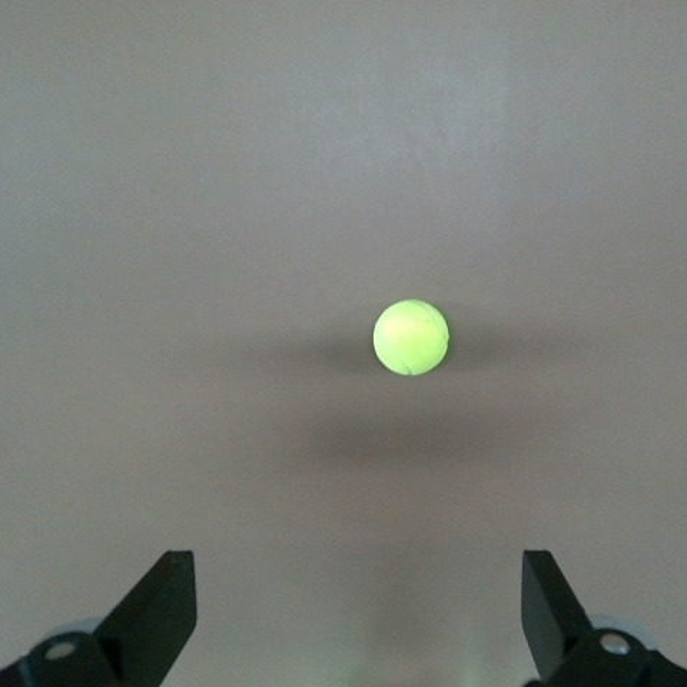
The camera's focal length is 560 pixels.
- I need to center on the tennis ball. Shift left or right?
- right
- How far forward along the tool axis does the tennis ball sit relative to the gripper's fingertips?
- approximately 31.5 cm
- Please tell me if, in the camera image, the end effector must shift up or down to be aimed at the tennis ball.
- up
